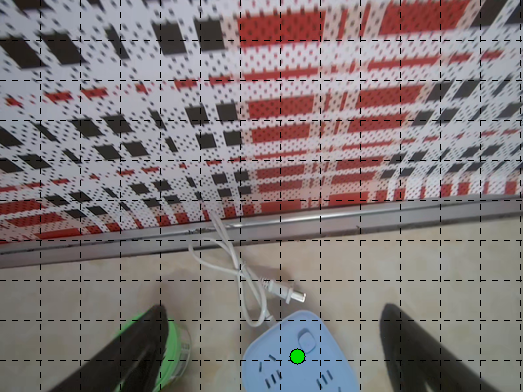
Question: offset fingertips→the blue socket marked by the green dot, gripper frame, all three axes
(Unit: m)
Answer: 0.026 right / 0.150 down / 0.069 forward

